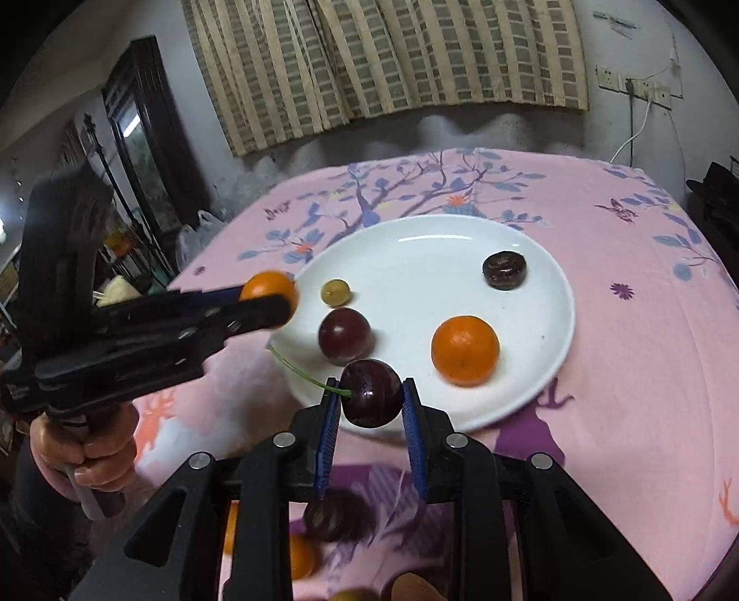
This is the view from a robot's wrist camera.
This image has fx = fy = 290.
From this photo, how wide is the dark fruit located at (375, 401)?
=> 21mm
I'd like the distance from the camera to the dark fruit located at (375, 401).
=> 108mm
